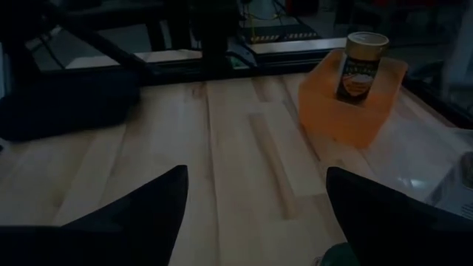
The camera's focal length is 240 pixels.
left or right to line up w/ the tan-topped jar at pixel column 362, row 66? Right
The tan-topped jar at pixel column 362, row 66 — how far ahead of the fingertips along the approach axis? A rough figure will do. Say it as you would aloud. Twenty-nine centimetres
